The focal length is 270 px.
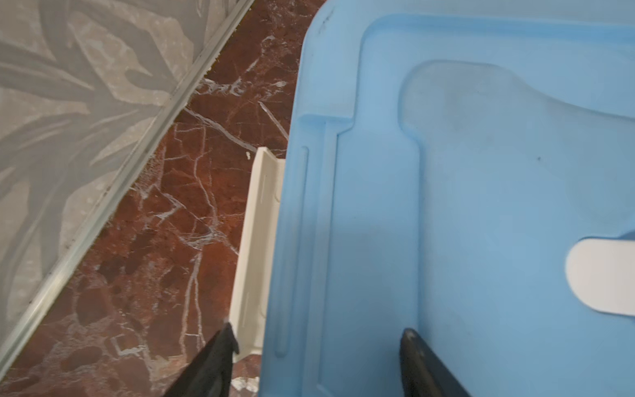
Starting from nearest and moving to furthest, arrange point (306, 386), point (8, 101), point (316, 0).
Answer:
point (306, 386), point (8, 101), point (316, 0)

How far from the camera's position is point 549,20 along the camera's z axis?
0.13m

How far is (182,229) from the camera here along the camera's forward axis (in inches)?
11.34

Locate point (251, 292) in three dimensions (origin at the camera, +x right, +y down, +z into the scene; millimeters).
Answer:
(-31, 41, 129)

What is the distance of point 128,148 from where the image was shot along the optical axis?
352 mm

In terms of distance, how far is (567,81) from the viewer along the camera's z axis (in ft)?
0.42

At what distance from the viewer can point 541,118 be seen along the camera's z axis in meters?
0.12

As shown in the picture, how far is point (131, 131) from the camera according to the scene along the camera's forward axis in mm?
345

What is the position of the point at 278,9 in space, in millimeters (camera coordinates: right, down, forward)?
(-51, -228, 347)

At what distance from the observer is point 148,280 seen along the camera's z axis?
27.7 cm

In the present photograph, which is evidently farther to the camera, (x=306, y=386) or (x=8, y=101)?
(x=8, y=101)

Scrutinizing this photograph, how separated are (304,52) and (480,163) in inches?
3.72

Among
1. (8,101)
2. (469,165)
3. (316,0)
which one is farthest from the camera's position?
(316,0)

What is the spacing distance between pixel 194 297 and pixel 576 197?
0.964 ft

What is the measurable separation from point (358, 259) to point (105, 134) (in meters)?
0.35

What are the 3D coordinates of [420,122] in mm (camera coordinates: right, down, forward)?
(48, -33, 127)

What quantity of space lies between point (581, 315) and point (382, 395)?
0.08 m

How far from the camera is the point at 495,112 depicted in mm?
126

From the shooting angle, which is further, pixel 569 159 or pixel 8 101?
pixel 8 101

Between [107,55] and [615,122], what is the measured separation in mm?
400

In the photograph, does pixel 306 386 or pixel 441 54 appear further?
pixel 441 54

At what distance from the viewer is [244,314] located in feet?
0.41

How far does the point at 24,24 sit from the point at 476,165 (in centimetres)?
34.0
